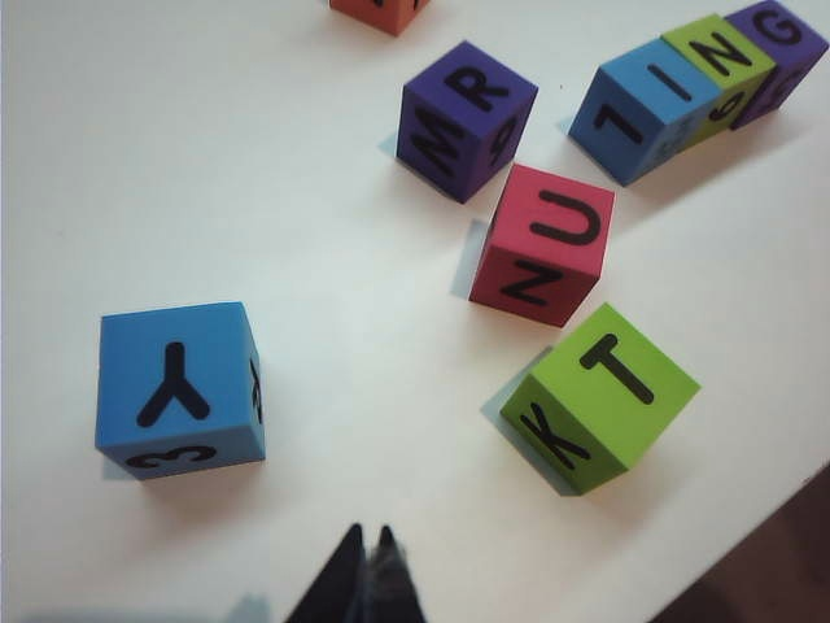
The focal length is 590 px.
The orange block at (396, 20): how far above or below the gripper axis, as the wrist camera sees it? (in m)
=> up 0.060
The blue block at (179, 399) sits on which side of the fingers, left or right?
=> left
How far does the TCP still need to travel forward to reach the level of the blue block at (179, 399)? (in m) Digits only.
=> 0.102
